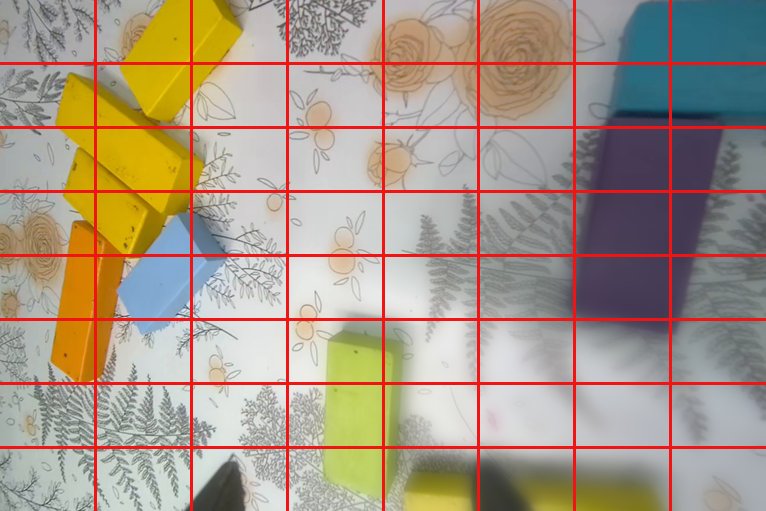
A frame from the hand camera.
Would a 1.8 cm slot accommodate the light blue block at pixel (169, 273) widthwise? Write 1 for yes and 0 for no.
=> 0
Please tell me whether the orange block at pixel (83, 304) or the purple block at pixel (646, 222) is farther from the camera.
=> the orange block
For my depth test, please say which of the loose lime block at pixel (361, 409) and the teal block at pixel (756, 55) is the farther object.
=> the loose lime block
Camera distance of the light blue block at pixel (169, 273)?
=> roughly 19.2 cm
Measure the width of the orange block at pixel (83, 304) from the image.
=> roughly 3.3 cm
